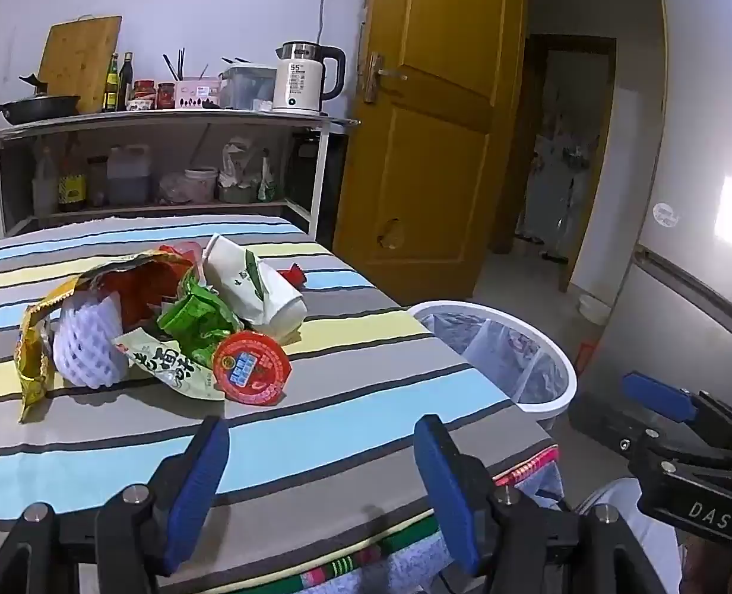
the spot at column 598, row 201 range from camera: 2104mm
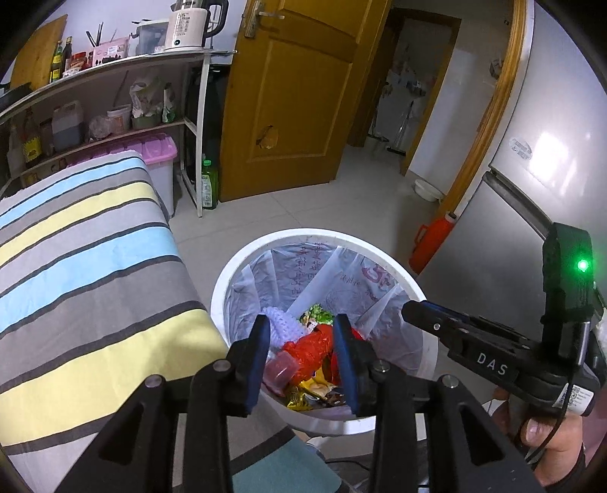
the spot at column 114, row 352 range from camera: 104mm
